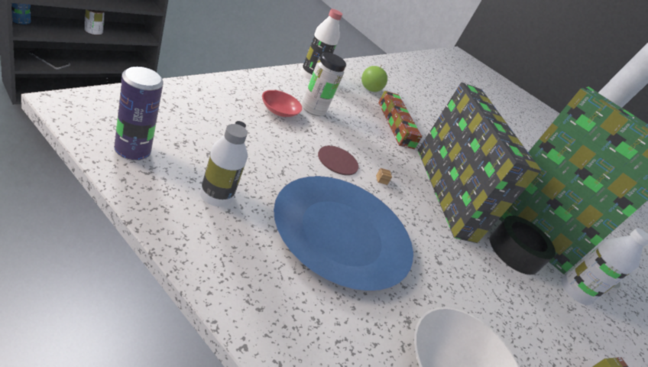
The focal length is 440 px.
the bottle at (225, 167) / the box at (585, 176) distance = 65.4 cm
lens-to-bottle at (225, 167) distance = 61.3 cm
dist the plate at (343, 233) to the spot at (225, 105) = 36.6 cm
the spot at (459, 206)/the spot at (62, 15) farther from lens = The spot at (62, 15)
